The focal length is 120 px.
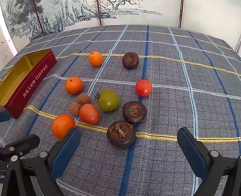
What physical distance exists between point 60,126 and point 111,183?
10.7cm

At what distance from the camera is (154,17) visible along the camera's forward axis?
557mm

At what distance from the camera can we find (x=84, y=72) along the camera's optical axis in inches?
11.49

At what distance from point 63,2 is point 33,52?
1.620 feet

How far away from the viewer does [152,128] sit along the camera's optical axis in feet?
0.60

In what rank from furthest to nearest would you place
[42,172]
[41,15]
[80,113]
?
[41,15] > [80,113] > [42,172]

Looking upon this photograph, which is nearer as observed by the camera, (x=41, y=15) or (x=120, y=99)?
(x=120, y=99)

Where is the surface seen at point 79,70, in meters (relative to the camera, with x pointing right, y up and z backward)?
(-0.110, 0.072, -0.300)

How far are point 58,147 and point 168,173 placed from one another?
141 millimetres

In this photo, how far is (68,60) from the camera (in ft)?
1.08

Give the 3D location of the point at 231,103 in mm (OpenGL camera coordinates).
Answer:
(247, -15, -183)

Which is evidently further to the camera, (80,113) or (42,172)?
(80,113)

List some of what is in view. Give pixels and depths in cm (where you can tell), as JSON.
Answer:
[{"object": "empty red toffee tin", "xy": [22, 83]}, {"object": "green tomato", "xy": [108, 102], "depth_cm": 18.8}]

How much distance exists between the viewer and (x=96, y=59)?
0.28 metres

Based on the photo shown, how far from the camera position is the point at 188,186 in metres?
0.11

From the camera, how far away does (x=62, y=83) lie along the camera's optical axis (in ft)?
0.90

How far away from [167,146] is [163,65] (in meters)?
0.20

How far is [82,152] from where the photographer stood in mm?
165
